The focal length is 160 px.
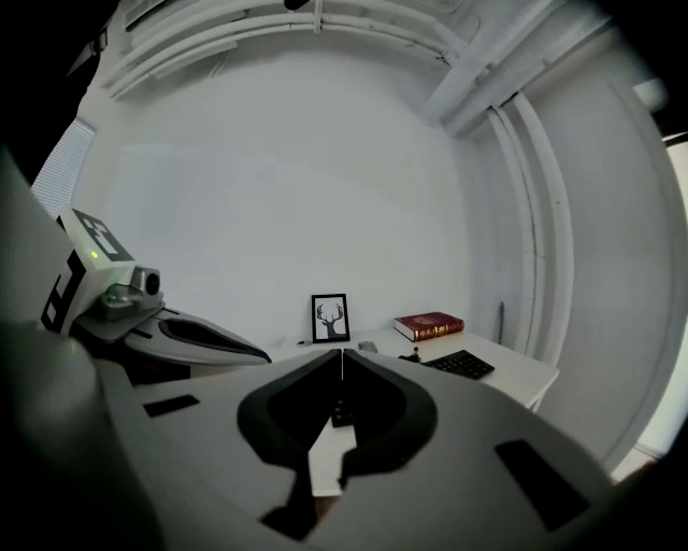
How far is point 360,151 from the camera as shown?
72.1cm

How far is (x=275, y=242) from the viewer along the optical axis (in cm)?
68.2

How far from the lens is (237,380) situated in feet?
0.173

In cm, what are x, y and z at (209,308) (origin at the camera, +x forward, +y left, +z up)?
(64.0, 65.1, -17.4)

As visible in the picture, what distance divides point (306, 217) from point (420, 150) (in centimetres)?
77.7

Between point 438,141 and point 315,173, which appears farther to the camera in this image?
point 438,141

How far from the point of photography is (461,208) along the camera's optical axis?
801 mm

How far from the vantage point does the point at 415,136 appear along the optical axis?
759mm

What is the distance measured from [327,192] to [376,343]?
692 millimetres

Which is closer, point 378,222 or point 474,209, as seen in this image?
point 378,222

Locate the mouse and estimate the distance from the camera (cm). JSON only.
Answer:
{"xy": [369, 347], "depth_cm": 54.9}

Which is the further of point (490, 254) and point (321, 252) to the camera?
point (490, 254)

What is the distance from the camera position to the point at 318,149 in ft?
2.278

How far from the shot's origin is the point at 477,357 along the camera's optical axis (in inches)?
14.66

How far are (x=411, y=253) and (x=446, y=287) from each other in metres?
0.289

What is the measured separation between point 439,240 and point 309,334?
2.651 feet

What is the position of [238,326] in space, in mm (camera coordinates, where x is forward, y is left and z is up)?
(660, 496, -255)

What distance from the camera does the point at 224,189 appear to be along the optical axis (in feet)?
2.099
